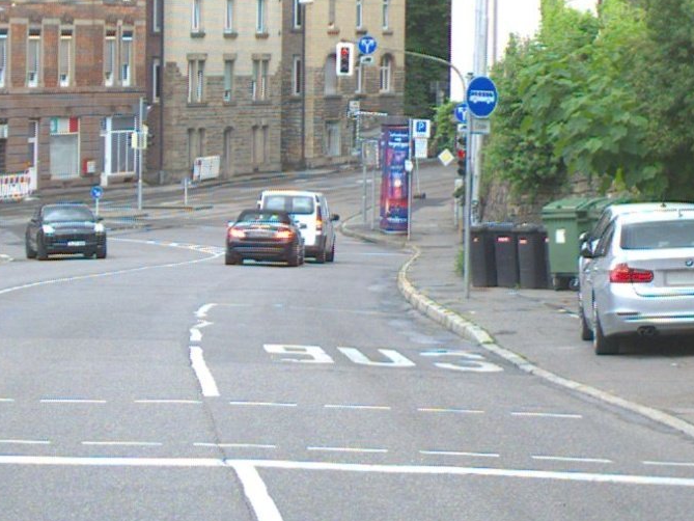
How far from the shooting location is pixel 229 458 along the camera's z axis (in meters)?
21.8

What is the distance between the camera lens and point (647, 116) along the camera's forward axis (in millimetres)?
48641

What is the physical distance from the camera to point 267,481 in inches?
792

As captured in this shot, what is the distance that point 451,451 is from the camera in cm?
2291
